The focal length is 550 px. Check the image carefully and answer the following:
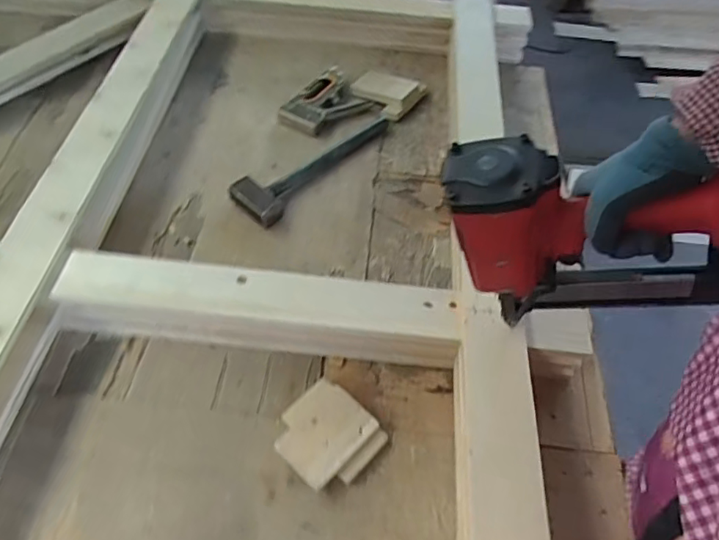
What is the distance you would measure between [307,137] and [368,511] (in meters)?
0.593

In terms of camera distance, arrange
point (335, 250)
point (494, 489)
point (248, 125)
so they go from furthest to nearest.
1. point (248, 125)
2. point (335, 250)
3. point (494, 489)

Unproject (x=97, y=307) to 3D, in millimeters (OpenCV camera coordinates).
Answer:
(-307, 44, 650)

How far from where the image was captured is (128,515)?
0.569 metres

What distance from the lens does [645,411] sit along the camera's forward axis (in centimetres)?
144.0

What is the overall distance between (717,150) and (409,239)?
0.446m

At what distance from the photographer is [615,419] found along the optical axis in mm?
1468

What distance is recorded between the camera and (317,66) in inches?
43.94

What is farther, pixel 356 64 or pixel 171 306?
pixel 356 64

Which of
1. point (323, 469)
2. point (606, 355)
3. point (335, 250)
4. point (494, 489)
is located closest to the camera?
point (494, 489)

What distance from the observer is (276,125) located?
92.4cm

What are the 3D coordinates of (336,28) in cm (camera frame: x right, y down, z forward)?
(-4.6, -48.2, 110.8)

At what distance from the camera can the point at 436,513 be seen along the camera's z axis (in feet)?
1.929

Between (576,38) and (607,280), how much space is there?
2125 millimetres

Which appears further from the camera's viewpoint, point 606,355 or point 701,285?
point 606,355

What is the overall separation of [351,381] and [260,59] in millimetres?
692

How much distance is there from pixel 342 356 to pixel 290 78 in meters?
0.620

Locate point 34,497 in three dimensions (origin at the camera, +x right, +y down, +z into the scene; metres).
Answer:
(-0.338, 0.237, 0.575)

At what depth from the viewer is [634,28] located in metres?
2.361

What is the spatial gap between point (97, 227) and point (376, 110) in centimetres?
51.1

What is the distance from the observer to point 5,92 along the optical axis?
94.0cm

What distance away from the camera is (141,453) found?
60.7cm

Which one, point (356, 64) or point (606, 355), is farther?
point (606, 355)
